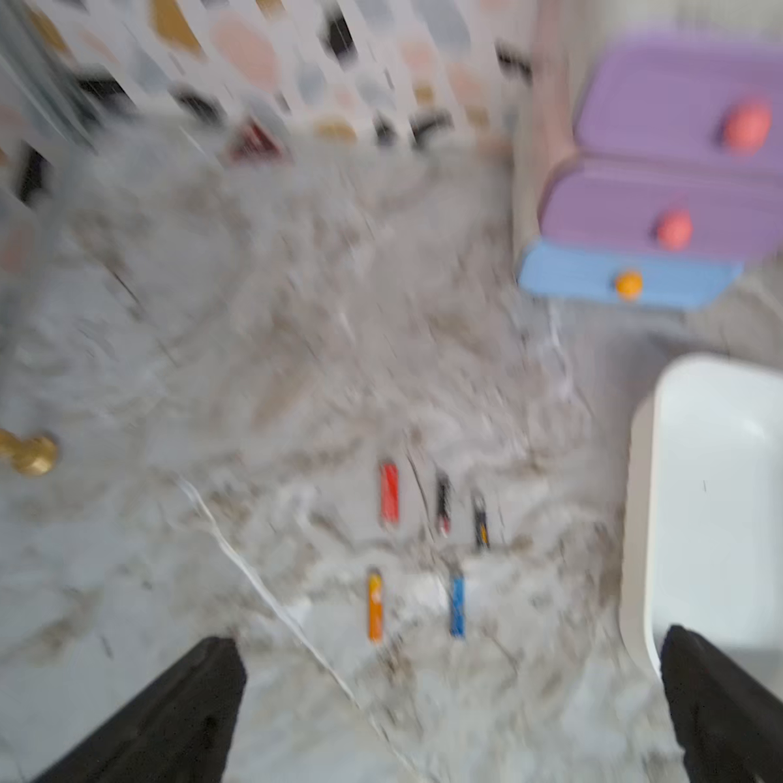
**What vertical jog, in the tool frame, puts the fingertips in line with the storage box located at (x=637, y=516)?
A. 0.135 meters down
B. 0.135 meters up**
A

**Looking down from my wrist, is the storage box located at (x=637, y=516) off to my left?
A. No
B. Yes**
A

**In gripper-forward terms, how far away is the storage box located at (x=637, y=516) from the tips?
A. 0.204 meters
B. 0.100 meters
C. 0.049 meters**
A

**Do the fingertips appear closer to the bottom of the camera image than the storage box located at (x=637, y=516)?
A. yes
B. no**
A

